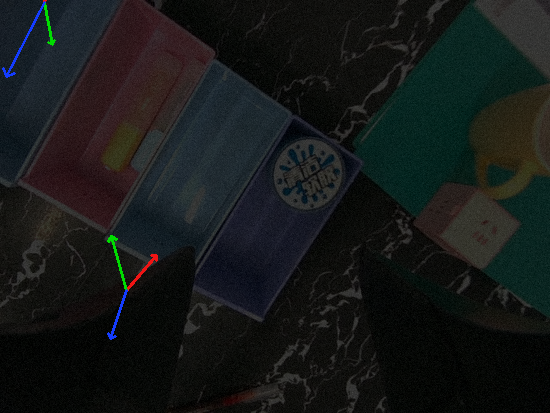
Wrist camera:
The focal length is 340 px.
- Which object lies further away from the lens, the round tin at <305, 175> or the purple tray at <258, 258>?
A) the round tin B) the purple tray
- B
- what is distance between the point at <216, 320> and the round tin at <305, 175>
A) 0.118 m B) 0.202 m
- B
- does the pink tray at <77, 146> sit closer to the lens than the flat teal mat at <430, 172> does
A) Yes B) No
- A
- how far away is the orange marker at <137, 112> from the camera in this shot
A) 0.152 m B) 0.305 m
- B
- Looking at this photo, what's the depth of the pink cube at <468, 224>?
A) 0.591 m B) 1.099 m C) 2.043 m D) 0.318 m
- D
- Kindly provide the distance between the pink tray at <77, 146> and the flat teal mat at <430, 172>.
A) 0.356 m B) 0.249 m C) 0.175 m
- A
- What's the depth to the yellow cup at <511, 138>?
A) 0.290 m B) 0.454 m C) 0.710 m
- A
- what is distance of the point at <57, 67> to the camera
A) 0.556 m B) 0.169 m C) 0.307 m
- C
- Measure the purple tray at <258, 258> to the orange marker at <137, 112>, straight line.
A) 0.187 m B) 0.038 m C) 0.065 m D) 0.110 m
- A
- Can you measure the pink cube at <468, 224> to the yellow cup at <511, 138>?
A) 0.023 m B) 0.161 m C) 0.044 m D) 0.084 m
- D
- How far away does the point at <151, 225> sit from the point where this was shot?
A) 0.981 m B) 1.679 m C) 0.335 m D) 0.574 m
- C
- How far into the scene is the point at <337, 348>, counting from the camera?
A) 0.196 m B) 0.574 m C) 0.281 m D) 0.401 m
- D
